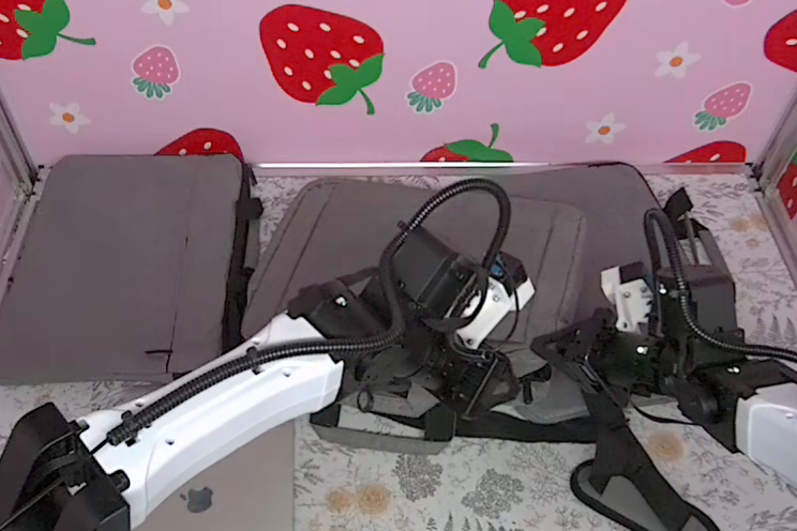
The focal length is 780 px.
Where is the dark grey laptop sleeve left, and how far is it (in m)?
(116, 243), 1.124 m
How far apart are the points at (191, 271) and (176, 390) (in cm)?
60.8
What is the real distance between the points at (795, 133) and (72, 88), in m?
1.087
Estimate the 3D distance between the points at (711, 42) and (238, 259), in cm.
73.6
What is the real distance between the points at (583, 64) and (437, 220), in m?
0.604
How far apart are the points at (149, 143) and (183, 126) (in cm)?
6.6
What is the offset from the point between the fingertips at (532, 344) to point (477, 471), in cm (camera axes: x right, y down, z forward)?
-5.5, 15.7, 5.0
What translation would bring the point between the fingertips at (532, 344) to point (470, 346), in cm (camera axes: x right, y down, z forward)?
-9.4, -1.9, -17.0
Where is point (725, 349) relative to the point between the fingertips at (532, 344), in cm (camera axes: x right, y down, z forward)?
13.2, -1.8, -17.8
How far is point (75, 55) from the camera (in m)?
1.110
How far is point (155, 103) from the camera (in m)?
1.185
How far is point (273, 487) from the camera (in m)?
0.909
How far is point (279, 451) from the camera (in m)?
0.945
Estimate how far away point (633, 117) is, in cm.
120.6
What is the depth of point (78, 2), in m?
1.045
